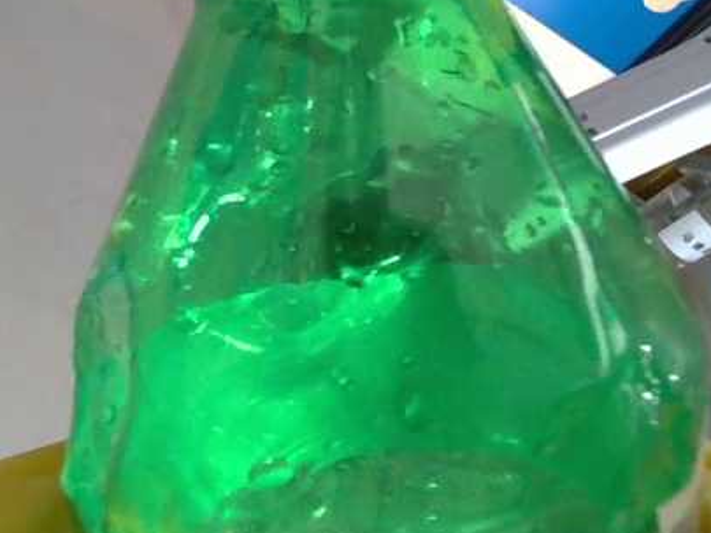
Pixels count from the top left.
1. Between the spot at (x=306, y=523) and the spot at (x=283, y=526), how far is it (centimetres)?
0.2 centimetres
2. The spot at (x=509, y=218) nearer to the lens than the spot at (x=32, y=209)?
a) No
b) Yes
b) Yes
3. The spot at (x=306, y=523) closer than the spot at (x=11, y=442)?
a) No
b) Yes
b) Yes
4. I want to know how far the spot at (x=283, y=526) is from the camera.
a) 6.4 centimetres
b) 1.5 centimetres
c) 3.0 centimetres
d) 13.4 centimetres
a) 6.4 centimetres
